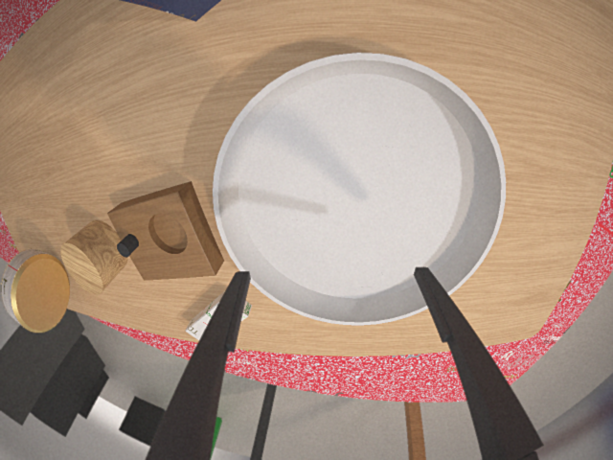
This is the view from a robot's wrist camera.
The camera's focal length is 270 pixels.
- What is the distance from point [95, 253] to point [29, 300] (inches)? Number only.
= 5.1
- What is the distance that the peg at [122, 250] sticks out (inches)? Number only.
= 0.5
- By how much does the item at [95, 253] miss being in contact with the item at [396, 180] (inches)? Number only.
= 4.1
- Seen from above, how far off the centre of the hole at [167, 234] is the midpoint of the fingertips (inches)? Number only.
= 3.9
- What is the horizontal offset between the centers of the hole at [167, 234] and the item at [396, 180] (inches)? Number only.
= 4.4
